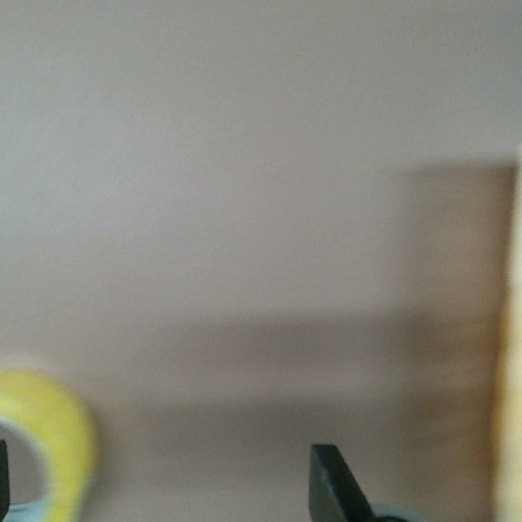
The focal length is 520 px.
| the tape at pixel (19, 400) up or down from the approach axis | down |
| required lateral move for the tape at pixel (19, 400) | left |
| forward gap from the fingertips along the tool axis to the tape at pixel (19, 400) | 12.2 cm |
